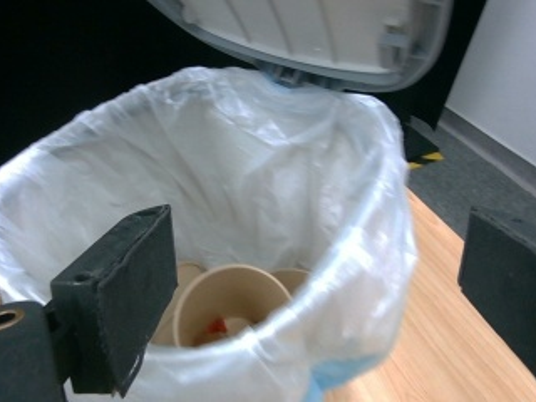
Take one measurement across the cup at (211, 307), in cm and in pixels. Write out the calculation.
Actual size ≈ 8.1 cm
Edge pixels: (172, 326), (274, 278)
Apparent size = sqrt((274 - 172)^2 + (326 - 278)^2) = 113 px
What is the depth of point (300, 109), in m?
0.25
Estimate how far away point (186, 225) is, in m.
0.34
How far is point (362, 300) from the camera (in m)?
0.16
